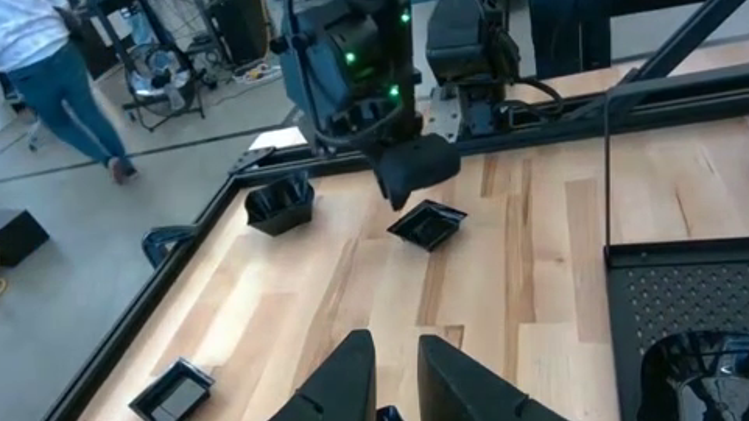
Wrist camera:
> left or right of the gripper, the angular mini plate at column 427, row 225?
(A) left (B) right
B
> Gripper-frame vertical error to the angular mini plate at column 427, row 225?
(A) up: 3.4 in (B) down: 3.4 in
B
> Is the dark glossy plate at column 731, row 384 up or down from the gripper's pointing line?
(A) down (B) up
A
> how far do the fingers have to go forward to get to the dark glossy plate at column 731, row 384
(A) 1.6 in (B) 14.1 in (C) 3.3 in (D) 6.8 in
D
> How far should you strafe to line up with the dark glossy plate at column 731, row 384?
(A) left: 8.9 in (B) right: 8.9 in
B
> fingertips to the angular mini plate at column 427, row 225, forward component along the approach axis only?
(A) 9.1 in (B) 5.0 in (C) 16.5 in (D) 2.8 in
C
